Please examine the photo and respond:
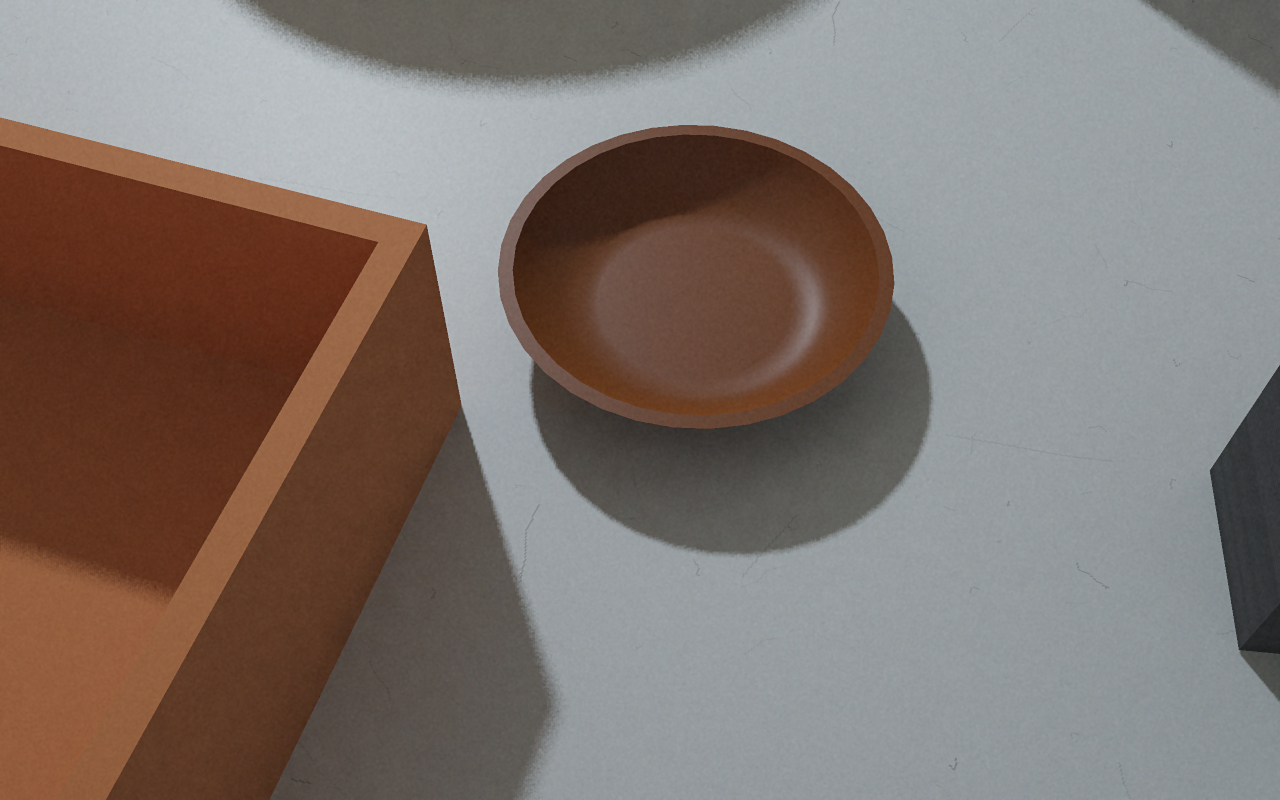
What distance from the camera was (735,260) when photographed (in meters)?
0.285

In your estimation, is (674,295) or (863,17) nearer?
(674,295)

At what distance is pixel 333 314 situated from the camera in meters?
0.245

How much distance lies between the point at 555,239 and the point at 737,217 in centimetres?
4.1

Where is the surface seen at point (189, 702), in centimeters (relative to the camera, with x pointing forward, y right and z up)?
(18.5, -6.2, -4.2)

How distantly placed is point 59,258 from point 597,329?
0.106m

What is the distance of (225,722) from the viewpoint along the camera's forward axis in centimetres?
19.9

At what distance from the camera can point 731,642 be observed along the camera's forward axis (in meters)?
0.240

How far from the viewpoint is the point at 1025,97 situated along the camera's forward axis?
1.049ft

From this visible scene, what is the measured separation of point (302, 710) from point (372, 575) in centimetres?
2.8

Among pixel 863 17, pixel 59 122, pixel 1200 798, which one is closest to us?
pixel 1200 798

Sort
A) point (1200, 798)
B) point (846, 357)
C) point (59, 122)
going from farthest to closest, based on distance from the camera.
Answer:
point (59, 122)
point (846, 357)
point (1200, 798)

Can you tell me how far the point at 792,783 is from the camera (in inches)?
8.87

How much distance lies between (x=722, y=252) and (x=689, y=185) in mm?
18

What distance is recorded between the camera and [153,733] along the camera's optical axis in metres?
0.177

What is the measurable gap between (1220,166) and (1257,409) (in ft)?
0.296

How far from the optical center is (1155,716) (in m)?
0.232

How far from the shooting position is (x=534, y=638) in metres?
0.240

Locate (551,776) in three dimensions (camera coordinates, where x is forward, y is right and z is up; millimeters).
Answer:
(226, -15, -63)

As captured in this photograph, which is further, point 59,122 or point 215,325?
point 59,122

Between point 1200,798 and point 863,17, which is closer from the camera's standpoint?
point 1200,798

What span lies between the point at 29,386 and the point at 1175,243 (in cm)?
24.3

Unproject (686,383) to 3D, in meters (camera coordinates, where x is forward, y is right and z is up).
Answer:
(0.267, 0.009, 0.003)
